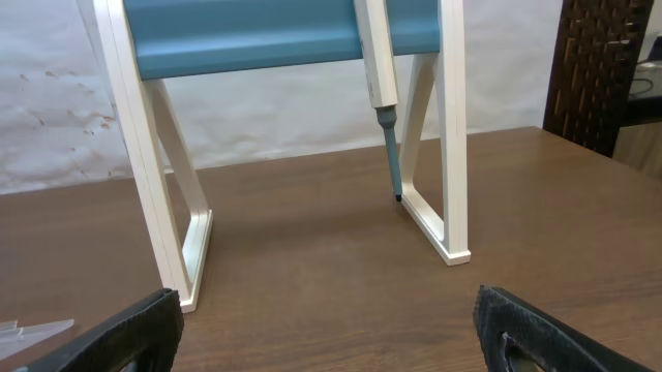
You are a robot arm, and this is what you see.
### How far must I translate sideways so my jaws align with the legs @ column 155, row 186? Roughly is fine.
Left 6 inches

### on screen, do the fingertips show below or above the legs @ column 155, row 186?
Below

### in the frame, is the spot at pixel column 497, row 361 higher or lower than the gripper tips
Lower

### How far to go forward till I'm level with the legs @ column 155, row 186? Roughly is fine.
7 inches

